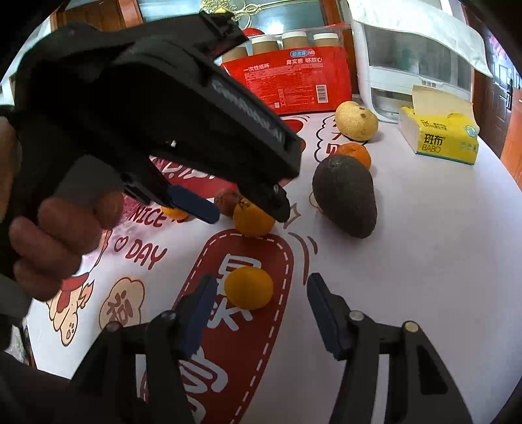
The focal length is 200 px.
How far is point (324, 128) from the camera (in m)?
0.318
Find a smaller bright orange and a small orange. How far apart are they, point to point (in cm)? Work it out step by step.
Smaller bright orange: at (178, 217), depth ≈ 22.0 cm
Small orange: at (253, 221), depth ≈ 17.0 cm
Gap in the image plane ≈ 9.0 cm
Depth gap = 22.0 - 17.0 = 5.0 cm
Straight-line distance = √(gap in the image plane² + depth gap²) = √(9.0² + 5.0²) = 10.3 cm
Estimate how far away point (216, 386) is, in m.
0.106
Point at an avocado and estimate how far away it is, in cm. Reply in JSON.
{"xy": [341, 183], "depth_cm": 14.8}
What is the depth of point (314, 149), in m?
0.274
